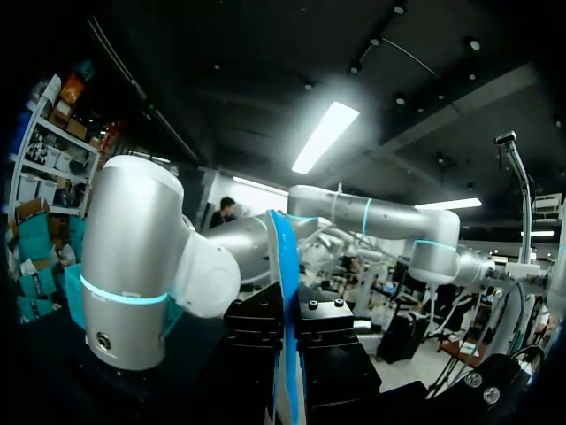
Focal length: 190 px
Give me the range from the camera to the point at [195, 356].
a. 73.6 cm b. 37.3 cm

b

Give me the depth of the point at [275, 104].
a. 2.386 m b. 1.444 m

a

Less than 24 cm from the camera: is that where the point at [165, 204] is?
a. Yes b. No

a

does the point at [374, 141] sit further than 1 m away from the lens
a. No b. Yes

b

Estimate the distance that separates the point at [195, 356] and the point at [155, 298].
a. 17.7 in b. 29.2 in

a

